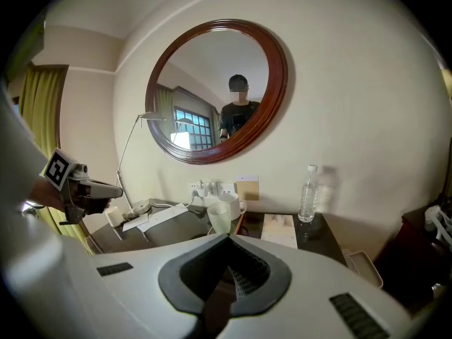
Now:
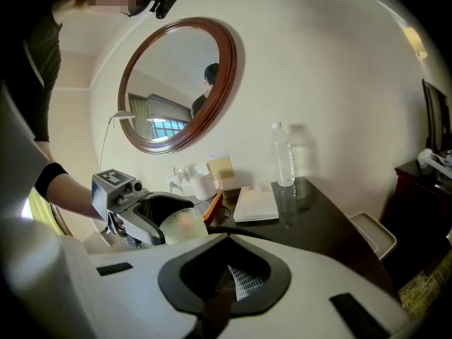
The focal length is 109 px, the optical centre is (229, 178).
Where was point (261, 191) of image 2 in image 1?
[283, 224]
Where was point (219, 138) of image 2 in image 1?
[253, 163]
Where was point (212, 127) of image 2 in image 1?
[248, 151]
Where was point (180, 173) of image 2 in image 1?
[205, 187]
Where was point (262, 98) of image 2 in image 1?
[303, 133]
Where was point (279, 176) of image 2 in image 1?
[301, 211]
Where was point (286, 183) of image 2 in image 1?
[306, 219]
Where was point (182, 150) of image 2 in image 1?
[212, 164]
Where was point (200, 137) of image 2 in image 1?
[233, 157]
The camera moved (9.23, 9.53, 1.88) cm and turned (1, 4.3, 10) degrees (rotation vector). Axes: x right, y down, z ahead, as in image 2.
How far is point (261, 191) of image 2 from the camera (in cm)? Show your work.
Match in image 1: (283, 224)
Lens distortion: too large to triangulate
Estimated depth: about 35.2 cm
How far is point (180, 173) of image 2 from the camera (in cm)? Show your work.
Match in image 1: (205, 187)
Lens distortion: small
Without the rotation = (205, 187) rotated by (-1, -4.3, -10) degrees = (198, 194)
Shift in y = 194 - 173 = 21 px
Pixels from centre = 194 - 178 = 16 px
Depth = (focal length * move down - pixels from centre * move ahead) / shift = (109 * 9.53 - 16 * 1.88) / 21 = (1038.77 - 30.08) / 21 = 1008.69 / 21 = 48.0 cm
